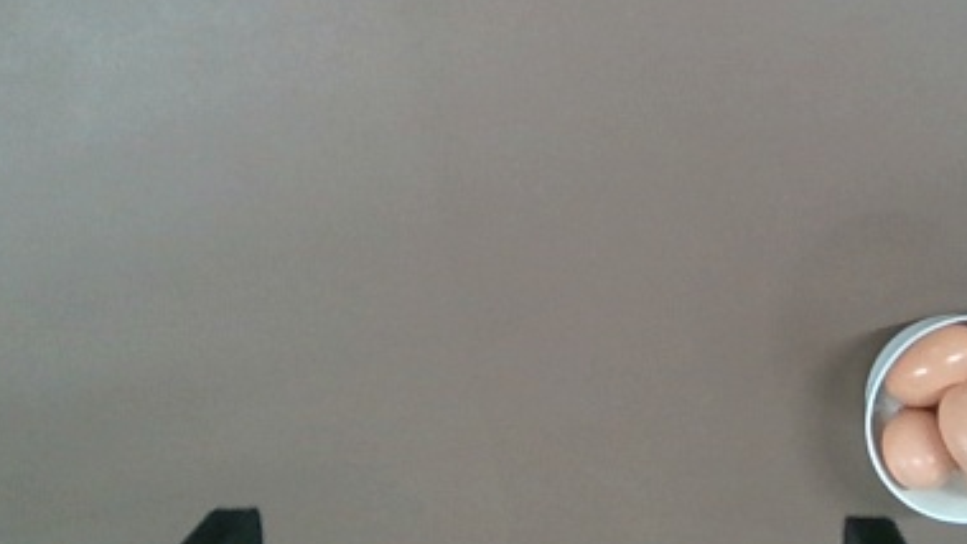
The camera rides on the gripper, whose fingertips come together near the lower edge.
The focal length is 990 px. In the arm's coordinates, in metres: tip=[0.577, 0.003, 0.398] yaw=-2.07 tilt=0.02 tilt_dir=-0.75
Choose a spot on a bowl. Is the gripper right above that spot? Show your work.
Bowl: pixel (953, 504)
Where the gripper would land: (598, 214)
Error right in the picture ~ 0.194 m
Error up in the picture ~ -0.161 m
Picture right, in the arm's axes = (cos(yaw), sin(yaw)) = (cos(-2.07), sin(-2.07)) = (-0.479, -0.878)
Picture up, in the arm's axes = (-sin(yaw), cos(yaw)) = (0.878, -0.479)
Move = error right * picture right + error up * picture up = 0.194 * (-0.479, -0.878) + (-0.161) * (0.878, -0.479) = (-0.234, -0.093) m
New position = tip + move = (0.577, 0.003) + (-0.234, -0.093) = (0.343, -0.090) m
Length of the move = sqrt((-0.234)**2 + (-0.093)**2) = 0.252 m
Lined up (within 0.02 m)? 0.252 >= 0.02, so no
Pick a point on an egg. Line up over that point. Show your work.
Egg: pixel (945, 354)
Where the gripper would land: (598, 214)
Error right in the picture ~ 0.188 m
Error up in the picture ~ -0.076 m
Picture right, in the arm's axes = (cos(yaw), sin(yaw)) = (cos(-2.07), sin(-2.07)) = (-0.479, -0.878)
Picture up, in the arm's axes = (-sin(yaw), cos(yaw)) = (0.878, -0.479)
Move = error right * picture right + error up * picture up = 0.188 * (-0.479, -0.878) + (-0.076) * (0.878, -0.479) = (-0.157, -0.129) m
New position = tip + move = (0.577, 0.003) + (-0.157, -0.129) = (0.420, -0.126) m
Length of the move = sqrt((-0.157)**2 + (-0.129)**2) = 0.203 m
Already lined up (within 0.02 m)? 0.203 >= 0.02, so no
